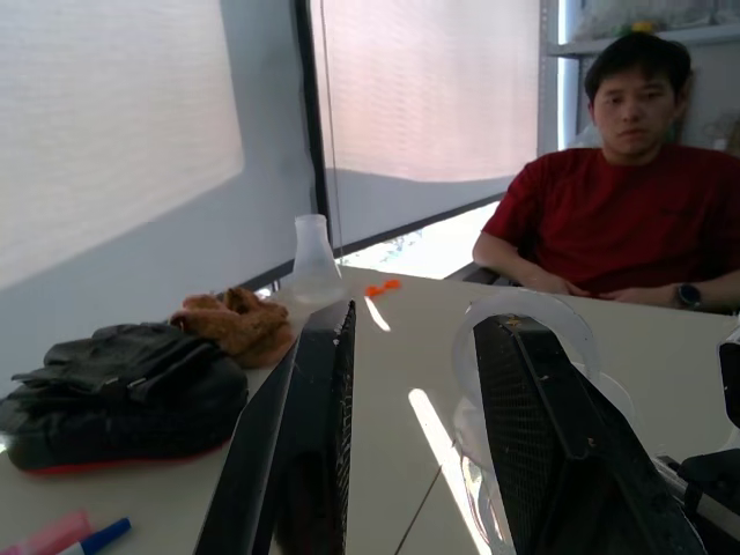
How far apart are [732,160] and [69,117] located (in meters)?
1.25

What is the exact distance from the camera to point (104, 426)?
391 mm

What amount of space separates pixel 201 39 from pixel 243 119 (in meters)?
0.16

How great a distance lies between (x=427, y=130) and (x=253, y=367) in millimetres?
999

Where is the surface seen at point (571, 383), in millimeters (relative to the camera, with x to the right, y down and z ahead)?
(31, 16, 70)

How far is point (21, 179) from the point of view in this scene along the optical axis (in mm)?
628

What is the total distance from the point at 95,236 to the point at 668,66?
1158mm

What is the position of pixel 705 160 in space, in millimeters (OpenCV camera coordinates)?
(725, -253, 970)

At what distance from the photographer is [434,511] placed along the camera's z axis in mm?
344

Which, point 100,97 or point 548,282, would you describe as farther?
point 548,282

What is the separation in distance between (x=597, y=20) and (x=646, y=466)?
6.022 feet

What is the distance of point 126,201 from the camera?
75.6 cm

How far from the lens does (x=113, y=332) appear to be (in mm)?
494

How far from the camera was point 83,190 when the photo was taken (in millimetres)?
697

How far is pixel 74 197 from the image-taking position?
2.254 ft

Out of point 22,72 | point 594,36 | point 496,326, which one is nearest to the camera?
point 496,326

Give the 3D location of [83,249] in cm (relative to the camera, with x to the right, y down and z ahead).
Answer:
(-44.0, -4.4, 70.2)

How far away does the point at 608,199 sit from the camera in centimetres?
100.1

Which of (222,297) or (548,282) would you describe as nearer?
(222,297)

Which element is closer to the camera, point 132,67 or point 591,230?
point 132,67

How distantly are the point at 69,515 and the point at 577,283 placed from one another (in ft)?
3.13

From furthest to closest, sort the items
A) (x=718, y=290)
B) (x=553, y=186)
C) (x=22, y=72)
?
(x=553, y=186)
(x=718, y=290)
(x=22, y=72)

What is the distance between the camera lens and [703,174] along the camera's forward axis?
94.9 centimetres
